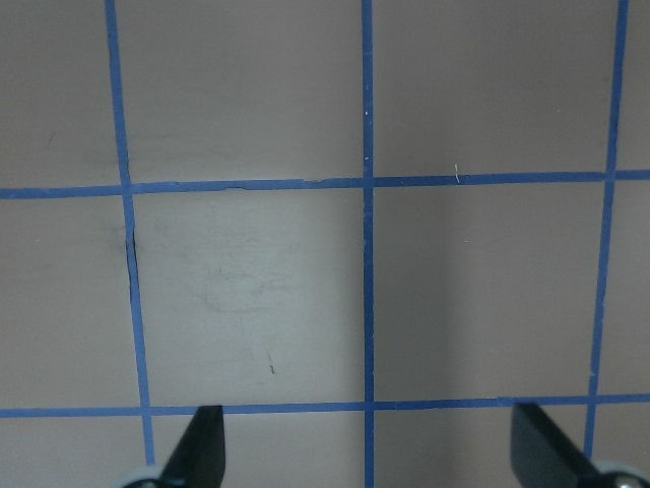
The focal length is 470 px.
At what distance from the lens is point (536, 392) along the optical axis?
0.504 metres

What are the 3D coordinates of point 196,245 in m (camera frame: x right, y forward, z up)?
(-0.135, 0.478, -0.002)

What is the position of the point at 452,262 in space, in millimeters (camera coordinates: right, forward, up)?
(126, 481, -20)

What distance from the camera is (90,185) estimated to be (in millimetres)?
468

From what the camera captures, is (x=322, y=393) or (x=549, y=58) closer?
(x=549, y=58)

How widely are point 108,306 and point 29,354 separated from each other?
0.102 m

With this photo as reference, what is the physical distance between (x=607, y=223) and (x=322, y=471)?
0.400 meters

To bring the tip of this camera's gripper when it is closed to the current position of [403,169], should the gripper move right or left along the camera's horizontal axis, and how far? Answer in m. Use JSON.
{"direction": "right", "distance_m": 0.062}

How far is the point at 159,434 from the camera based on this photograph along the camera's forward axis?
1.677 feet

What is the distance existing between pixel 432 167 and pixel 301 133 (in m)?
0.133

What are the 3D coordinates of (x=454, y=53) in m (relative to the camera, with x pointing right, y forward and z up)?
(0.119, 0.448, 0.181)

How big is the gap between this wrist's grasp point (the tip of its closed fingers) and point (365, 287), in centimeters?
32.6

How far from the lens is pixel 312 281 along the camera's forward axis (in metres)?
0.484

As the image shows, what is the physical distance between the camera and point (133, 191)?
46.9cm

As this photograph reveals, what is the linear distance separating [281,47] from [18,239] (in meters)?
0.328

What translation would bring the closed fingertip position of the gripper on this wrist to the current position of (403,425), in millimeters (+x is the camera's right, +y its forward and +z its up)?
(69, 350, -139)

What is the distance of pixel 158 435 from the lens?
51.2 centimetres

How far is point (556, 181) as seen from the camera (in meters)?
0.468

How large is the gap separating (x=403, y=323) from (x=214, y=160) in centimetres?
25.5

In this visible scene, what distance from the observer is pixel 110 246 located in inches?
18.80

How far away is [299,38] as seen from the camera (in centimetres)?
44.6

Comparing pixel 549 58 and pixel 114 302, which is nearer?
pixel 549 58

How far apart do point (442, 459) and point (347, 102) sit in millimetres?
394

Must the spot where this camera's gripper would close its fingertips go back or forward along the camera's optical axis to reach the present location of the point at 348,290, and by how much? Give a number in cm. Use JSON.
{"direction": "forward", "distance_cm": 32.5}

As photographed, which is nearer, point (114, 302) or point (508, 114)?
point (508, 114)
